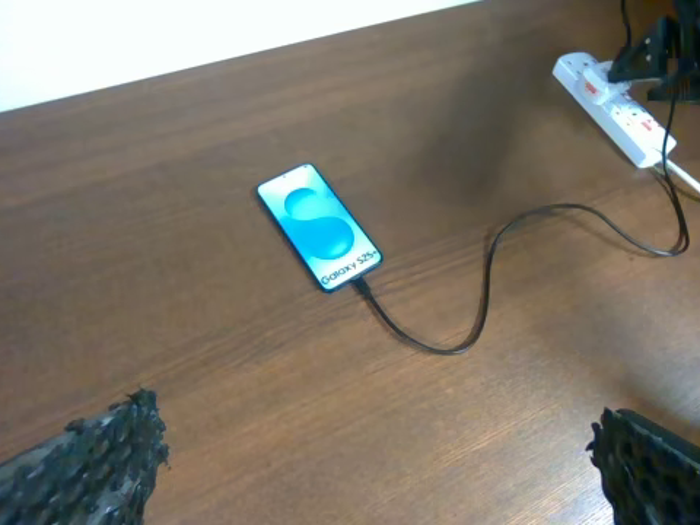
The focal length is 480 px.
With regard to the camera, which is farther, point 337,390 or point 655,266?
point 655,266

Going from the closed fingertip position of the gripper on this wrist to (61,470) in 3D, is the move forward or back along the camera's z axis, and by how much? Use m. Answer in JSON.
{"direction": "back", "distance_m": 0.022}

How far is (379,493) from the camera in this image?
1.344 feet

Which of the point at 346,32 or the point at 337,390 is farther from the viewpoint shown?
the point at 346,32

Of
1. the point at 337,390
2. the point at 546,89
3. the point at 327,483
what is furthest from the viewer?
the point at 546,89

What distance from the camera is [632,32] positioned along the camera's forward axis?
0.755 metres

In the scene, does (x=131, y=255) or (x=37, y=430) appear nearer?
(x=37, y=430)

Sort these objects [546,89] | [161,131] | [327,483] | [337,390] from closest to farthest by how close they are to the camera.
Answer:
[327,483], [337,390], [161,131], [546,89]

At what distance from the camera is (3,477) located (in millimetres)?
67

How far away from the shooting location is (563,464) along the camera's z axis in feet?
1.392

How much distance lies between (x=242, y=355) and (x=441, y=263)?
0.230 meters

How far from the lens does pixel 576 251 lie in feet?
1.767

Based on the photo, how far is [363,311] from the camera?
1.613 feet

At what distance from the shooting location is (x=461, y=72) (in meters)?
0.679

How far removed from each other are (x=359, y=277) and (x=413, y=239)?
8.0cm

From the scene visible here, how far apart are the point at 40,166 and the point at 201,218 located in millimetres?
198

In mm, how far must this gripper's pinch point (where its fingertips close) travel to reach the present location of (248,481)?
365

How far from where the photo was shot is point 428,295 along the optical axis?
1.652 feet

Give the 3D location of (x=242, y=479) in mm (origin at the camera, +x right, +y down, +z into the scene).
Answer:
(-91, 186, 413)

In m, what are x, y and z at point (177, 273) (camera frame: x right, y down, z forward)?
(-0.178, 0.012, 0.506)

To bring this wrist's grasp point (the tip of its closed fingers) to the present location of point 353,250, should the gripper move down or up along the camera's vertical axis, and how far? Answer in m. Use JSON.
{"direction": "up", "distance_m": 0.047}

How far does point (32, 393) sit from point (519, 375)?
0.454 m

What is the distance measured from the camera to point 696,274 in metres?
0.530

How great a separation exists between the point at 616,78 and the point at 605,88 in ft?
0.097

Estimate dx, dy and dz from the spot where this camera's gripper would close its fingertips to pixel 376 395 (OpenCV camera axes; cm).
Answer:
(2.0, 9.3, 35.5)

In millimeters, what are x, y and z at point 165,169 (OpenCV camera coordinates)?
(-213, -108, 569)

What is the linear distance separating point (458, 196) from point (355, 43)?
299 millimetres
